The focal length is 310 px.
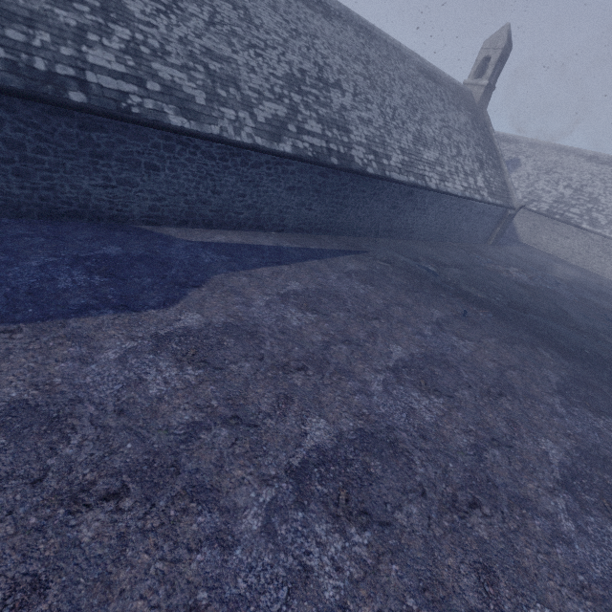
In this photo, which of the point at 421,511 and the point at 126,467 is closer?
the point at 126,467

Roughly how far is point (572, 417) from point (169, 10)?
1536 cm

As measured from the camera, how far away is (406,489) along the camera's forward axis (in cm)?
433

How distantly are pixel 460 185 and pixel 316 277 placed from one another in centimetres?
1333

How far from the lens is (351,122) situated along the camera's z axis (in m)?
12.9

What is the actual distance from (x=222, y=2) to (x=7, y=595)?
49.7 feet

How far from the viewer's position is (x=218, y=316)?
21.4 ft

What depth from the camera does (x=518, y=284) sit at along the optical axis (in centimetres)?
1562

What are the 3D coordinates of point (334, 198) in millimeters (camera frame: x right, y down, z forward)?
(1180, -4499, 12797)

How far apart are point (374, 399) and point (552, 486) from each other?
316 cm

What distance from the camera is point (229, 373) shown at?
5.25 meters

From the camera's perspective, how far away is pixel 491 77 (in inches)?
858

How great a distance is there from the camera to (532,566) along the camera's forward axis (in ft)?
12.8

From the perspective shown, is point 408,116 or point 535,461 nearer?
point 535,461

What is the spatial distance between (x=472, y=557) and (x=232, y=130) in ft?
35.9

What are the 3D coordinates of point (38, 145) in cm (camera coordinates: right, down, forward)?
(-622, -373, 712)

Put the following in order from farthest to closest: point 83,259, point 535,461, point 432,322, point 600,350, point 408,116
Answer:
1. point 408,116
2. point 600,350
3. point 432,322
4. point 83,259
5. point 535,461

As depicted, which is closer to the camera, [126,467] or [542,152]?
[126,467]

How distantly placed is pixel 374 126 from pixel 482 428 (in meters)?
13.2

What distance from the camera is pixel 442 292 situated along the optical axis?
1157 centimetres

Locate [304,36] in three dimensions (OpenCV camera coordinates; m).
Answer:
(-0.06, -11.16, 12.69)

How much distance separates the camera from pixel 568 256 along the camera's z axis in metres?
27.0

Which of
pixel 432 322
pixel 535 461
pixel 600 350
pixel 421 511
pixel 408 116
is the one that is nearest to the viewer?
pixel 421 511
